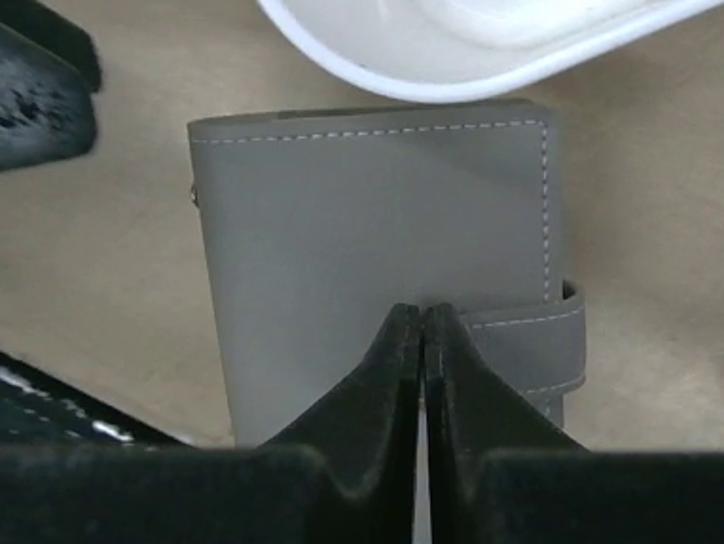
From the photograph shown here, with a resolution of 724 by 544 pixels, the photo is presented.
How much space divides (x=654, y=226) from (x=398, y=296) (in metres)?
0.07

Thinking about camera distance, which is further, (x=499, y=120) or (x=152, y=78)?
(x=152, y=78)

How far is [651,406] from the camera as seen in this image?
0.647ft

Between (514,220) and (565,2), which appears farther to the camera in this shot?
(565,2)

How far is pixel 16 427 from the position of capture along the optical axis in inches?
10.42

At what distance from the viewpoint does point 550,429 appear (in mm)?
86

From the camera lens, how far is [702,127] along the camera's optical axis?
17.0cm

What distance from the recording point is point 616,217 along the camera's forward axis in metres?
0.18

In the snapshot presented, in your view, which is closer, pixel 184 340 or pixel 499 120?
pixel 499 120

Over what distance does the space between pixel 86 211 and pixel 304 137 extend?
0.11 m

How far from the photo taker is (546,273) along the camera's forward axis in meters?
0.15

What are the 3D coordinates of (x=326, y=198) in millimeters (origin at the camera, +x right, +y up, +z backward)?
(-7, 15, -150)

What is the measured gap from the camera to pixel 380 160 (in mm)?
145

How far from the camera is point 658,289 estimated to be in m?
0.19

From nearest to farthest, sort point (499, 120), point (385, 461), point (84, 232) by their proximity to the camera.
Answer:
point (385, 461), point (499, 120), point (84, 232)

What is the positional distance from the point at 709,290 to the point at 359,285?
0.09 metres

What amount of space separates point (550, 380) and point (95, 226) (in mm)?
146

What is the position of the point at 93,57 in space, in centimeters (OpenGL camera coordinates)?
(-5.7, 4.6, -16.1)

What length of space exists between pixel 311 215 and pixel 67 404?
14.6 cm

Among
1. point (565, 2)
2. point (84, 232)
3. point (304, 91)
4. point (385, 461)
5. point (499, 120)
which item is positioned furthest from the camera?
point (84, 232)

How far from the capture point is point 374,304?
0.15 meters

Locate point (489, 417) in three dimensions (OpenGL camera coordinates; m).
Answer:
(0.015, -0.017, -0.089)
